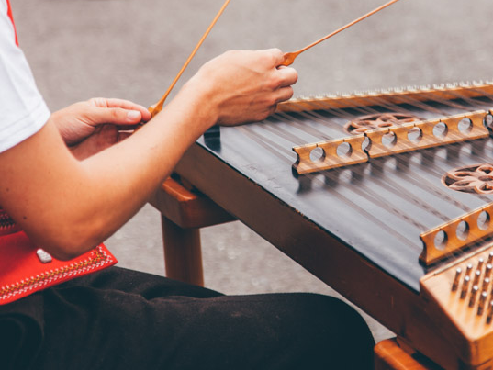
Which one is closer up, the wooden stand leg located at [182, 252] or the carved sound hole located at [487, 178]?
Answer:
the carved sound hole
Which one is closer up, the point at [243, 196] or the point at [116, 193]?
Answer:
the point at [116, 193]
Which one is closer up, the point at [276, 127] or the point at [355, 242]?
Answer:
the point at [355, 242]
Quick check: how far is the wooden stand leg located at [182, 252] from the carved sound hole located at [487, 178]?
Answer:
roughly 0.50 metres
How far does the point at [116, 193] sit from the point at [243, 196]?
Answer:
roughly 0.20 metres
